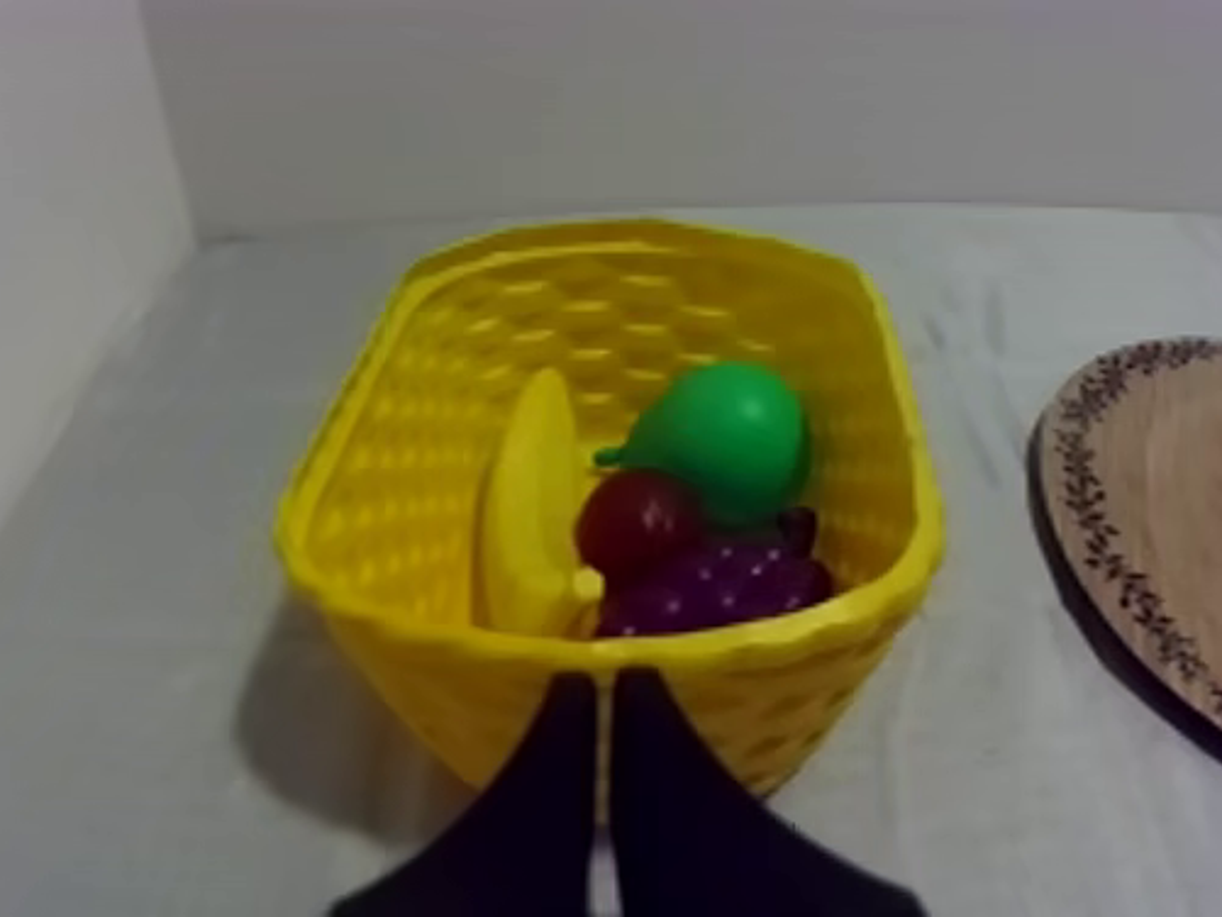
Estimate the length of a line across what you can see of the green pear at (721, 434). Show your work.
Real size ≈ 6.8 cm
Edges: (654, 403), (809, 475)
Apparent size = sqrt((809 - 654)^2 + (475 - 403)^2) = 171 px
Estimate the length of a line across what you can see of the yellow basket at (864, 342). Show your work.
Real size ≈ 19.1 cm
Edges: (282, 499), (942, 511)
Apparent size = sqrt((942 - 282)^2 + (511 - 499)^2) = 660 px
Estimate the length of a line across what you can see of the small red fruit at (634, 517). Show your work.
Real size ≈ 4.7 cm
Edges: (579, 554), (684, 486)
Apparent size = sqrt((684 - 579)^2 + (554 - 486)^2) = 125 px
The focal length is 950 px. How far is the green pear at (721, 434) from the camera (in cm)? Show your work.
Distance from the camera = focal length * real size / apparent size = 950 * 6.8 / 171 = 37.8 cm
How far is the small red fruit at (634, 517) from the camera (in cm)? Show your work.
Distance from the camera = focal length * real size / apparent size = 950 * 4.7 / 125 = 35.7 cm
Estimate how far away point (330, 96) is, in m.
0.620
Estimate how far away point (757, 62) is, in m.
0.595
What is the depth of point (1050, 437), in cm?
40.6
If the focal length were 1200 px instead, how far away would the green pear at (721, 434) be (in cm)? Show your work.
Distance from the camera = focal length * real size / apparent size = 1200 * 6.8 / 171 = 47.7 cm
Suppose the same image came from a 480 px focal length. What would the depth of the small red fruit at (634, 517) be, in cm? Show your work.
Distance from the camera = focal length * real size / apparent size = 480 * 4.7 / 125 = 18.0 cm
